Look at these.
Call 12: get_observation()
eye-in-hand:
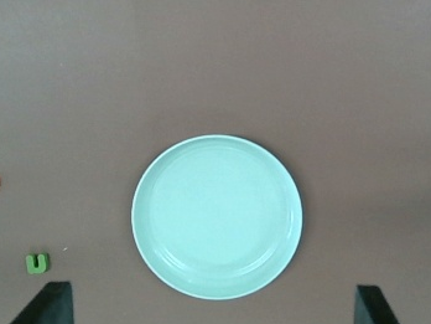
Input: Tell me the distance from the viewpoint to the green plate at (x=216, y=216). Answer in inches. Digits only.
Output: 23.0
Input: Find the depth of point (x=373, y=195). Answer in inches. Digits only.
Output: 22.4
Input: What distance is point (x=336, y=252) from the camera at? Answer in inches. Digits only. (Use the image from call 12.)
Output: 23.1
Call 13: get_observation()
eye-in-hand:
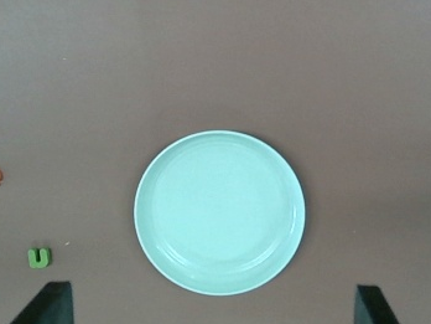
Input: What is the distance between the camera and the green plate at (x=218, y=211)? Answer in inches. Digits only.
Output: 22.9
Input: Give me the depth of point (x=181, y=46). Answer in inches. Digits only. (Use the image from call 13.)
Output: 21.5
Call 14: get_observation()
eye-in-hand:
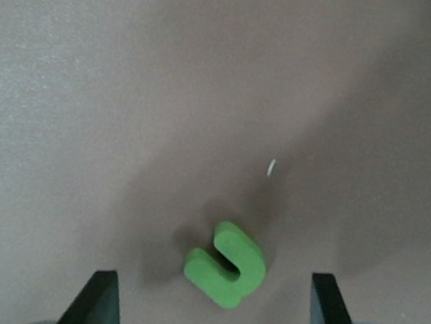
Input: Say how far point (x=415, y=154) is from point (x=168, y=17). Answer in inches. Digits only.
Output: 3.8
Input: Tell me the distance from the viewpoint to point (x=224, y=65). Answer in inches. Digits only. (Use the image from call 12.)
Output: 21.6
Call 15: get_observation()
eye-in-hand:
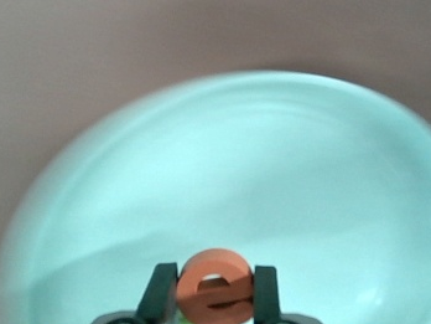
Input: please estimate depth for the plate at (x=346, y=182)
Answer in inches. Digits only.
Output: 8.1
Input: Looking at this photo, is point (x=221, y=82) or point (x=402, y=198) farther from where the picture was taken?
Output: point (x=402, y=198)
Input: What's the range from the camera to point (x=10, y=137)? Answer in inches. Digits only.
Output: 7.5
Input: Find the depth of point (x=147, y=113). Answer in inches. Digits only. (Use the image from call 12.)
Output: 22.3
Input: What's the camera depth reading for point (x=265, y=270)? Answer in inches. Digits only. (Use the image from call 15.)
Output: 6.1
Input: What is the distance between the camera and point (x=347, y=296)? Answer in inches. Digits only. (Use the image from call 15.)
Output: 8.9
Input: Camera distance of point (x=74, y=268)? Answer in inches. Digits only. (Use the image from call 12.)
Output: 24.2
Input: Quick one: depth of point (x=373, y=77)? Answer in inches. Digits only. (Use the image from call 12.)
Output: 21.3
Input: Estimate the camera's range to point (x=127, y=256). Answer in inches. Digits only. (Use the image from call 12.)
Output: 23.9
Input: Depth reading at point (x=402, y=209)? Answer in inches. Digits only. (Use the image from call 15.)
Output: 8.2
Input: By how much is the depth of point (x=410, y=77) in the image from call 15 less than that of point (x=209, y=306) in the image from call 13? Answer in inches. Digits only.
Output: 16.4
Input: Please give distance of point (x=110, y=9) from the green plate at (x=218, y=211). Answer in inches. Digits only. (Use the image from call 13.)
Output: 10.5
